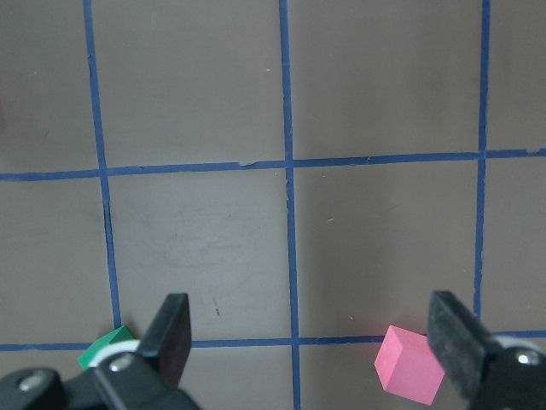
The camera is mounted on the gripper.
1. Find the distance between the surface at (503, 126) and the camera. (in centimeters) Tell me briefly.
Roughly 48.6 cm from the viewpoint.
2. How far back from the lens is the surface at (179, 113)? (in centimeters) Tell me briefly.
49.5 cm from the camera.
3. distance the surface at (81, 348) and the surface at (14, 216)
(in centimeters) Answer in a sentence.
My estimate is 19.7 cm.
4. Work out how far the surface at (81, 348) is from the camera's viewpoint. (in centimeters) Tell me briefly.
Looks like 54.0 cm.
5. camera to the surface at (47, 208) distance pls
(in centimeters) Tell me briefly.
Close to 51.6 cm.
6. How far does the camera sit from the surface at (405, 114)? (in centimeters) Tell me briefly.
Roughly 48.8 cm.
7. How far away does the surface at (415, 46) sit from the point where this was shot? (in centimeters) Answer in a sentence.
The surface at (415, 46) sits about 47.7 cm away.
